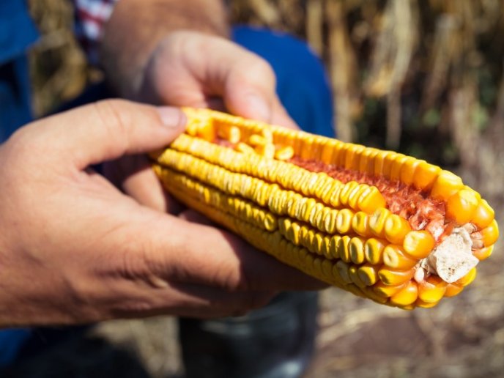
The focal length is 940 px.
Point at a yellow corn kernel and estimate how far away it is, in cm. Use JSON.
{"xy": [397, 258], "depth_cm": 35.3}
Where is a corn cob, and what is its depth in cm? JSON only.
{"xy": [334, 208], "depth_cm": 38.4}
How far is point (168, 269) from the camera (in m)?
0.467
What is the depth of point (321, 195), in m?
0.389
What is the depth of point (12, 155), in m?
0.459
